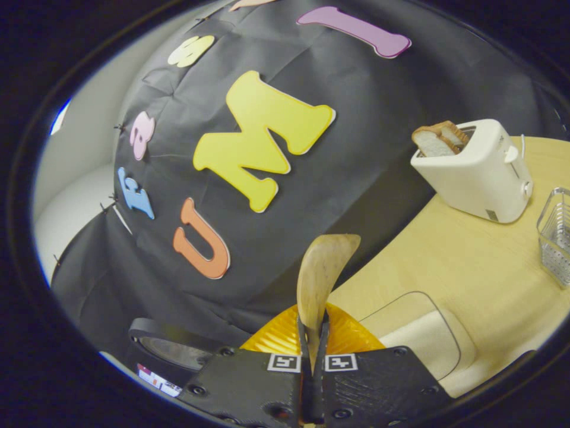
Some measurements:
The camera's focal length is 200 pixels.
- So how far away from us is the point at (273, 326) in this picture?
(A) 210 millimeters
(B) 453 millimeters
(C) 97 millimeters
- C
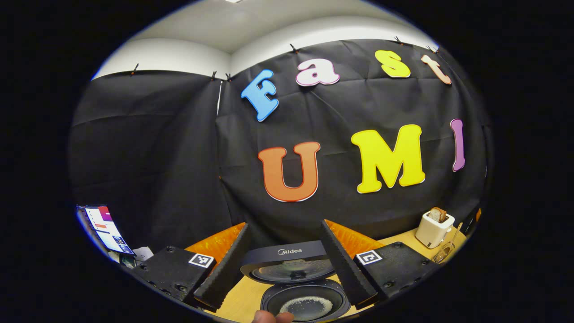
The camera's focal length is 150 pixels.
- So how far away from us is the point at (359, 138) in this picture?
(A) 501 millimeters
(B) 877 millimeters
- A
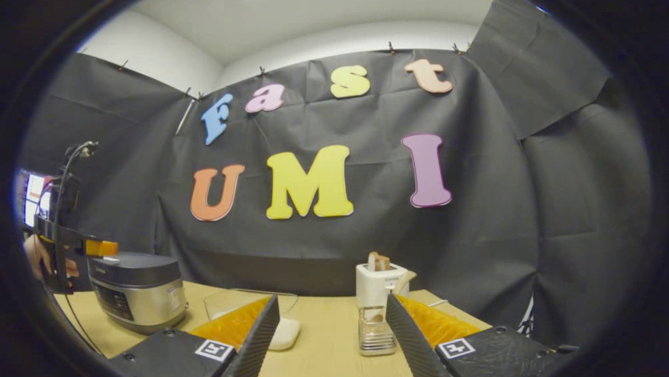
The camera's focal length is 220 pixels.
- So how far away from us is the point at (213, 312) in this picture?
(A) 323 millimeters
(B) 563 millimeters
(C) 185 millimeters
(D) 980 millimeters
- A
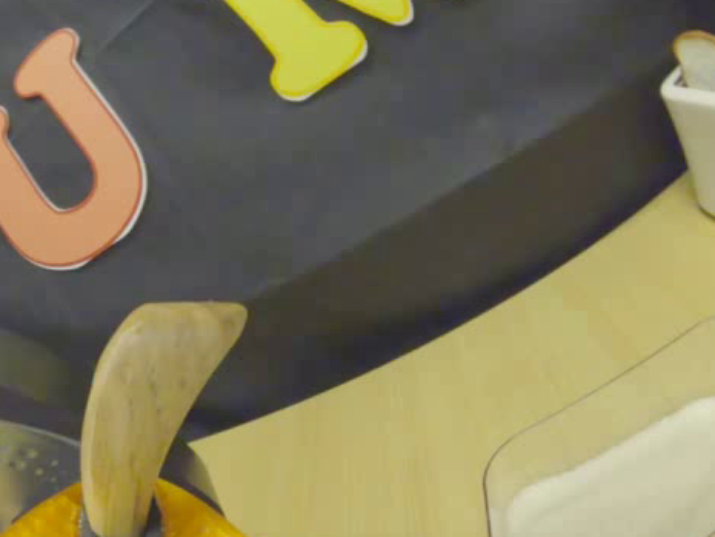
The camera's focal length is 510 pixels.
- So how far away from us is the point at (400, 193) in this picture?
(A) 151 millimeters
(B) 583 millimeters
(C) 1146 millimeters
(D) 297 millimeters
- B
